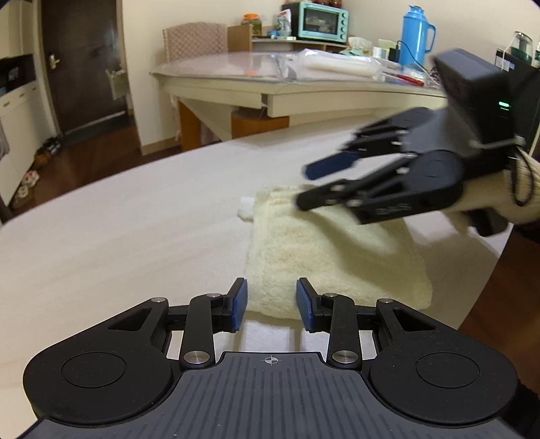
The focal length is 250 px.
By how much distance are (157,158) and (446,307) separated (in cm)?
194.4

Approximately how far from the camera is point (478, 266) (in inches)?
7.96

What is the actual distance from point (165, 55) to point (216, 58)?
3.341 feet

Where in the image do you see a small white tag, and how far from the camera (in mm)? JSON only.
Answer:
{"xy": [245, 205], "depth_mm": 270}

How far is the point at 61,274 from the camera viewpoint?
0.18 m

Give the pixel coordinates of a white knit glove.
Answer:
(506,199)

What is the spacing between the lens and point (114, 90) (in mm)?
2072

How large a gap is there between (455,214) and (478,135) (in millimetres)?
90

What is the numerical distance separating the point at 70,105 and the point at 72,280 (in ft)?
11.05

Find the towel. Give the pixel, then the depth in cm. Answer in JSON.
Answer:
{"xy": [334, 256], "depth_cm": 19.7}

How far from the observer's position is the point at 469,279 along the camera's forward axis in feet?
0.63

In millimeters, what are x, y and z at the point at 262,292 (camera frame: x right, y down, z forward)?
(-6, 50, 177)

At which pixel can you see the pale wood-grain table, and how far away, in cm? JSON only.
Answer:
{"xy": [118, 243], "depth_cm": 22.3}

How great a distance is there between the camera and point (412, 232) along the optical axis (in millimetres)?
242

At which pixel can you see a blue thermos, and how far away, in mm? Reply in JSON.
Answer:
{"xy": [415, 34], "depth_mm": 747}

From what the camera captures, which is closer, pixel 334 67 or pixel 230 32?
pixel 334 67

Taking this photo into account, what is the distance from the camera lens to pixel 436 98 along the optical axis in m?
0.62

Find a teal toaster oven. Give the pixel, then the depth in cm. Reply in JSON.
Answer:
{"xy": [318, 20], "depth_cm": 139.4}

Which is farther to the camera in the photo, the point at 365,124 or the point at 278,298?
the point at 365,124

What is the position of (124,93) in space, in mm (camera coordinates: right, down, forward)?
(-1607, -1421, 2163)

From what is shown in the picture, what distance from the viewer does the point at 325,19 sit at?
140.1 centimetres

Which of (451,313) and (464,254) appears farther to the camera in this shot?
(464,254)

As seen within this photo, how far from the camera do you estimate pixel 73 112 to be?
2.20 m
